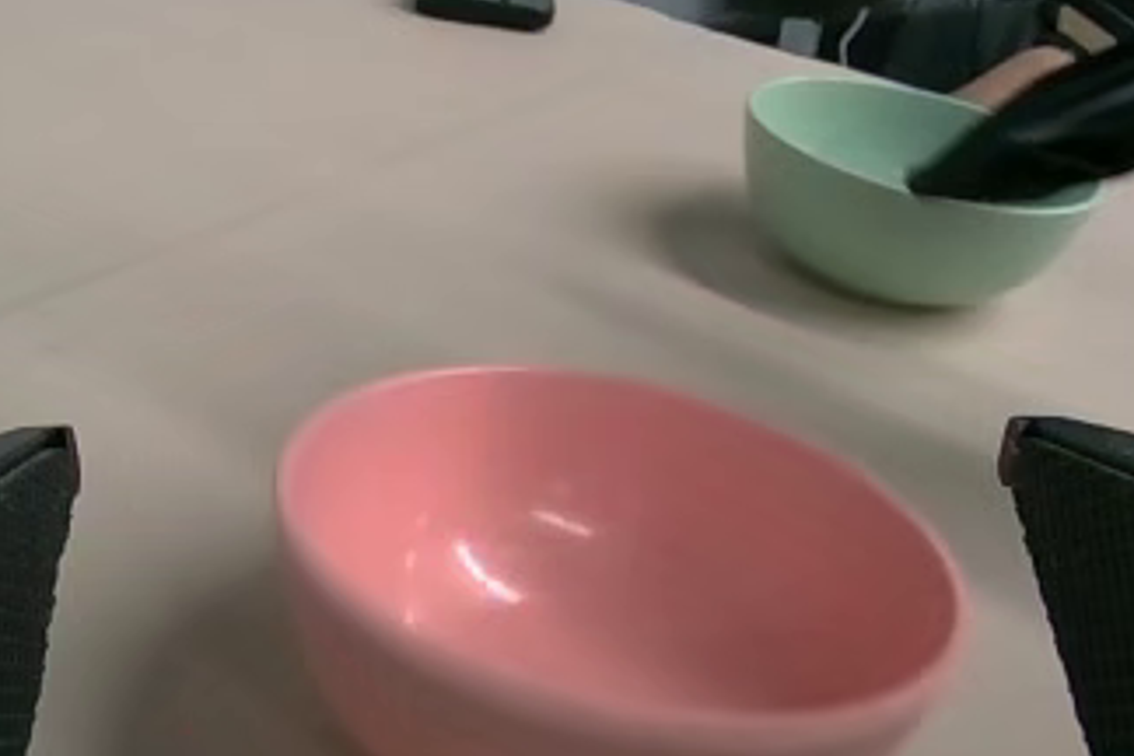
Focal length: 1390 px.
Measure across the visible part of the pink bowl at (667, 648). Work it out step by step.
Physical size: about 11.7 cm
Edges: (278, 492), (902, 742)
Size in the image = sqrt((902 - 278)^2 + (742 - 492)^2) = 672 px
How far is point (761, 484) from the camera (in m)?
0.30
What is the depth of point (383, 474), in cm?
29.7
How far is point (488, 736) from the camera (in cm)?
22.0
